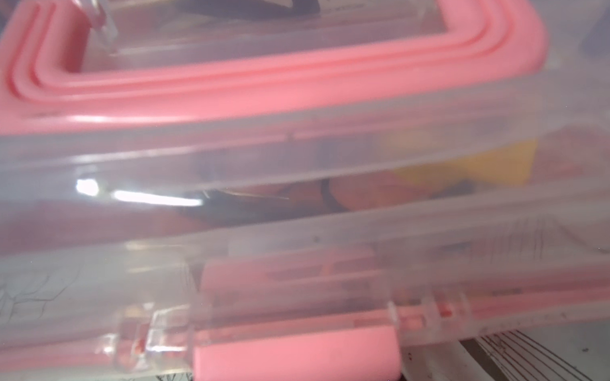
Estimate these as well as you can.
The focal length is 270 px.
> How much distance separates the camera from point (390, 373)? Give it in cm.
About 6.4cm
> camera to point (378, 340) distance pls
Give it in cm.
About 6.6cm
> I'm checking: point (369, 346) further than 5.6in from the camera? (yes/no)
No
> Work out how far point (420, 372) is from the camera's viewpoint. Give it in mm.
About 128mm
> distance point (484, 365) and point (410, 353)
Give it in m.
About 0.035m
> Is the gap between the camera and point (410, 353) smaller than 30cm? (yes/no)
Yes
